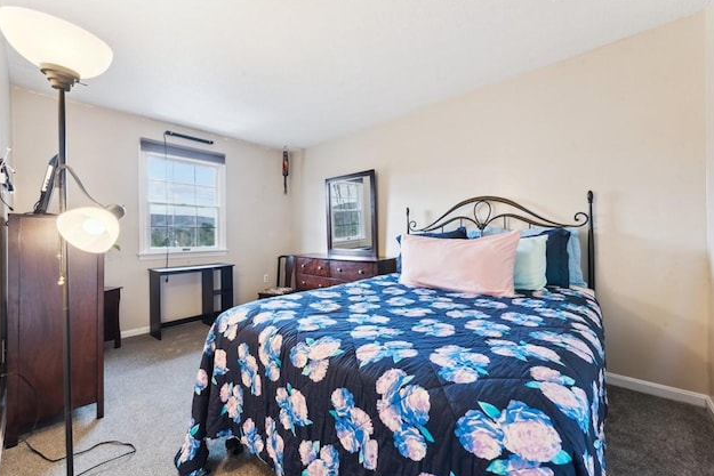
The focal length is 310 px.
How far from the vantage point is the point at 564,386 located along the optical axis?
2.63 feet

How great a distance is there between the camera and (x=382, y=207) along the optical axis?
3559mm

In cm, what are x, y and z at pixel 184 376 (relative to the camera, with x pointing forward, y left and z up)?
(236, 130, -104)

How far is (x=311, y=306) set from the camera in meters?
1.61

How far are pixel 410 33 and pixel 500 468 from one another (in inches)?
87.7

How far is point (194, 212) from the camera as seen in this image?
385 cm

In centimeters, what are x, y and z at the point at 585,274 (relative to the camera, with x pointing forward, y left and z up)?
(228, -165, -26)

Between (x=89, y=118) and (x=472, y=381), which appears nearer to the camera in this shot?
(x=472, y=381)

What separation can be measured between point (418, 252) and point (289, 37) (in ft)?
5.43

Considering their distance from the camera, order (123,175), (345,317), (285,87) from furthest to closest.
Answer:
(123,175) → (285,87) → (345,317)

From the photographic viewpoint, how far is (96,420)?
1.82 meters

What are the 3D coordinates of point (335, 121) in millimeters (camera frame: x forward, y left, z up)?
(3523, 248, 1311)

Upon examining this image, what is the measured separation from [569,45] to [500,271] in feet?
5.47

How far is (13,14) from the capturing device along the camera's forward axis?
94 cm

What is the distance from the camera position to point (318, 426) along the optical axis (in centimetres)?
107

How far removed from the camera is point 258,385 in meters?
1.29

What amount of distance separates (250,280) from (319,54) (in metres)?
3.10

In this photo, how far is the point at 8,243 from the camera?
163 cm

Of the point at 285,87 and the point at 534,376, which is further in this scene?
the point at 285,87

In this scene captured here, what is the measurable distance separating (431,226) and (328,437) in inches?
92.1

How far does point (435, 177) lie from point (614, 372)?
2047 millimetres

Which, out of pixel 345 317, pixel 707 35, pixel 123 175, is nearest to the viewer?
pixel 345 317

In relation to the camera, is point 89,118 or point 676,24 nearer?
point 676,24
